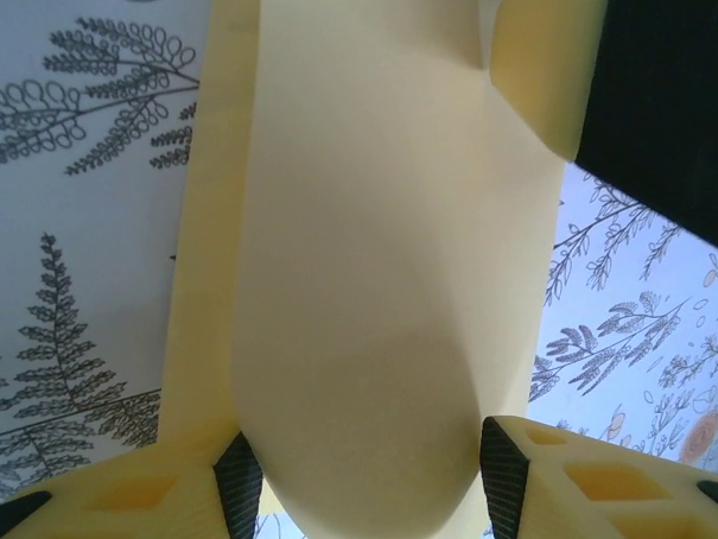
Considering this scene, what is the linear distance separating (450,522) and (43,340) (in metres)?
0.098

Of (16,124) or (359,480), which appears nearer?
(16,124)

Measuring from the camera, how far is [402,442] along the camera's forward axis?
0.104m

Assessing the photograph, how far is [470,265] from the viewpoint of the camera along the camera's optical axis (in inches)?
4.31

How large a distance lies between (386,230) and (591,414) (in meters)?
0.141

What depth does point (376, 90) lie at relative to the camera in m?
0.088

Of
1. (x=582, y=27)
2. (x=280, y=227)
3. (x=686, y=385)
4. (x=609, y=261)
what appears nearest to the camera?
(x=582, y=27)

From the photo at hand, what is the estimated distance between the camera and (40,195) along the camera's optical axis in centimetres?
7.0

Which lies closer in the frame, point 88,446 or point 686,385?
point 88,446

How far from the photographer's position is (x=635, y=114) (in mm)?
61

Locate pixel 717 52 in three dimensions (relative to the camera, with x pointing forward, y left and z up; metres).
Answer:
(0.053, -0.042, 0.025)

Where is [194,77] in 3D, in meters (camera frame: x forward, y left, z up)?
(0.075, 0.027, 0.031)

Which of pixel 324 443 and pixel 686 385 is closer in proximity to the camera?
pixel 324 443

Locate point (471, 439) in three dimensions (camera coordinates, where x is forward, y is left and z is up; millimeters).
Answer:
(113, -28, -42)

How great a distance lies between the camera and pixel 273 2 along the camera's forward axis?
3.02 inches

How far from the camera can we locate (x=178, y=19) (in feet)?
0.235

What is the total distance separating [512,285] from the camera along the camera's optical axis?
12.3cm

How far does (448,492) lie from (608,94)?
0.303 ft

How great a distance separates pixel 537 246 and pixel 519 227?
12mm

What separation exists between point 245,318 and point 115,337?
0.023m

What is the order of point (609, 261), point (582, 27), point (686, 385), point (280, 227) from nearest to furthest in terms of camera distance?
1. point (582, 27)
2. point (280, 227)
3. point (609, 261)
4. point (686, 385)

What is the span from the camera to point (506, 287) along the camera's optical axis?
0.120 m

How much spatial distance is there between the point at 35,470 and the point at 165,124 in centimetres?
6.7
